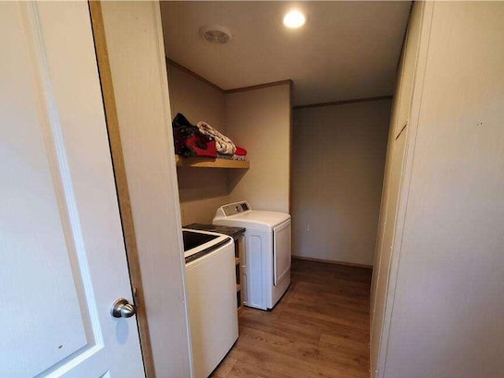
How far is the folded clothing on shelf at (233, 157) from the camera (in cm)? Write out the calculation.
Endpoints: (217, 156), (246, 158)
Physical size ~ 29.2 cm
Apparent size = sqrt((246 - 217)**2 + (158 - 156)**2) = 29 px
Focal length ~ 240 px
Depth = focal length * physical size / apparent size = 240 * 29.2 / 29 = 241.7 cm
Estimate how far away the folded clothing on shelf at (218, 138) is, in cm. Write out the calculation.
Endpoints: (202, 121), (232, 156)
Physical size ~ 41.1 cm
Apparent size = sqrt((232 - 202)**2 + (156 - 121)**2) = 46 px
Depth = focal length * physical size / apparent size = 240 * 41.1 / 46 = 214.4 cm
